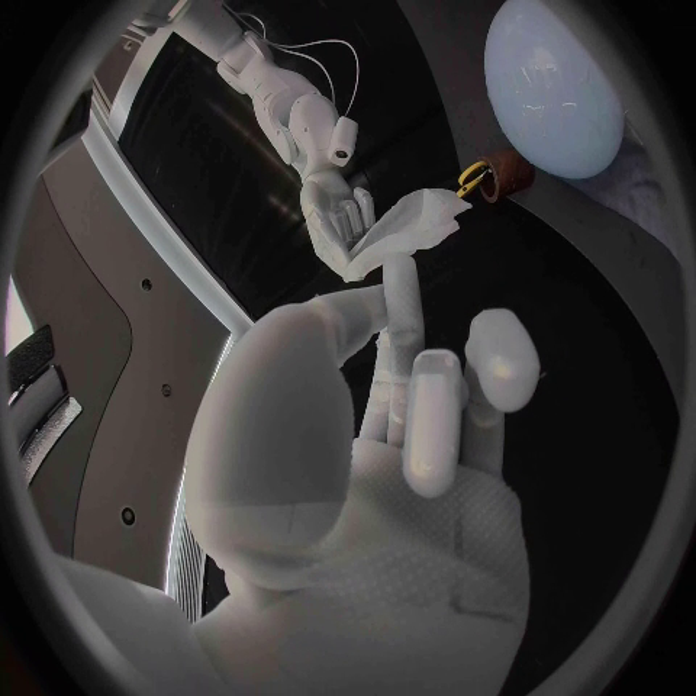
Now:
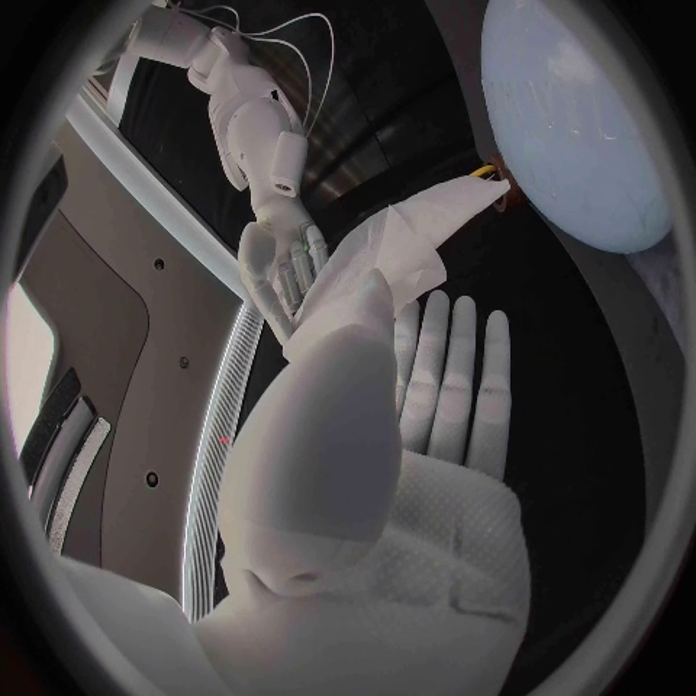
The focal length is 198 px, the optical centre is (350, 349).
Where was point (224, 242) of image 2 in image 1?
[214, 274]
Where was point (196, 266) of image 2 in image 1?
[184, 293]
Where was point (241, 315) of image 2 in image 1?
[228, 348]
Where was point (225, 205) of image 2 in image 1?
[216, 238]
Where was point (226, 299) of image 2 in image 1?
[214, 330]
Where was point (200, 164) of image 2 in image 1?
[196, 190]
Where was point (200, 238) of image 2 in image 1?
[190, 266]
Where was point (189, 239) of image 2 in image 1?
[178, 266]
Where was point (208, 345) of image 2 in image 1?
[193, 376]
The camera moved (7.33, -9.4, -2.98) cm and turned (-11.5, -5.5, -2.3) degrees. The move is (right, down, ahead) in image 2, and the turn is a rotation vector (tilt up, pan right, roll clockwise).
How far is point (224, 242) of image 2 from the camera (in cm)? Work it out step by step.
Same point in image 1: (214, 274)
Lens distortion: too large to triangulate
Depth by eye ≈ 128.4 cm
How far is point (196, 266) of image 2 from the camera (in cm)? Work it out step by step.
Same point in image 1: (184, 293)
Lens distortion: too large to triangulate
Depth by eye ≈ 109.2 cm
